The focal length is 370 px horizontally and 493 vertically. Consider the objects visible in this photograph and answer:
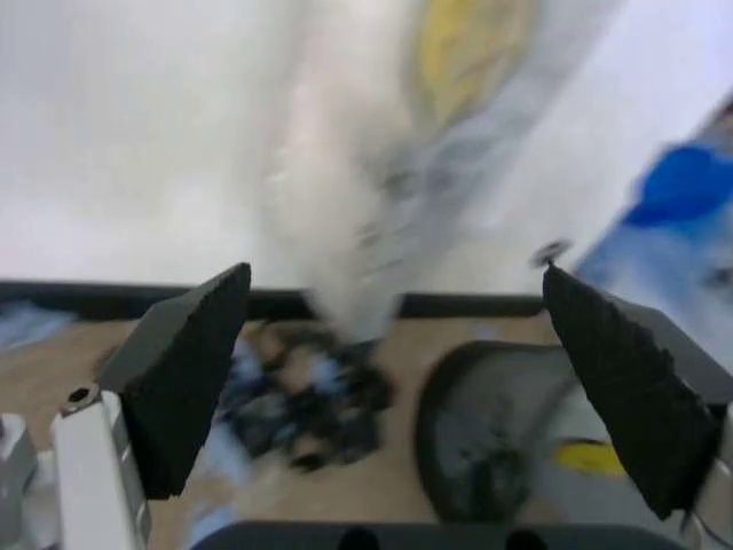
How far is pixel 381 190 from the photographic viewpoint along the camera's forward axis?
26.7 centimetres

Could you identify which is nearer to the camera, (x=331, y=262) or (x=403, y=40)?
(x=403, y=40)

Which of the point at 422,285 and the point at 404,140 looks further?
the point at 422,285

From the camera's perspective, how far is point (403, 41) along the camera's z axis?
0.787 feet

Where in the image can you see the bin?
(482,447)

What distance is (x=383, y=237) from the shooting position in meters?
0.278

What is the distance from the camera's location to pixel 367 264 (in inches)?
11.53

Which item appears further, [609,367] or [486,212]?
[486,212]

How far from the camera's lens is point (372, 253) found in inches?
11.30

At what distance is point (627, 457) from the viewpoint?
89 millimetres

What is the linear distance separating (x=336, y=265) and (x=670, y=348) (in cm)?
24.9

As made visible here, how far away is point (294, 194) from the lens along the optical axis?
0.351 meters

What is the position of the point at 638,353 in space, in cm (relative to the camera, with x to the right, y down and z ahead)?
(6.3, 1.3, 8.5)

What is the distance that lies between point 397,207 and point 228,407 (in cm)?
30.5

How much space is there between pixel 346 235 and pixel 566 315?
8.01 inches

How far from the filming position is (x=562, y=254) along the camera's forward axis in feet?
2.212

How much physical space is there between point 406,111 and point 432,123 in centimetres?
1.9

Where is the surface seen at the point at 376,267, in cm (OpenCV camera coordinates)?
(0.9, -0.5, 29.3)
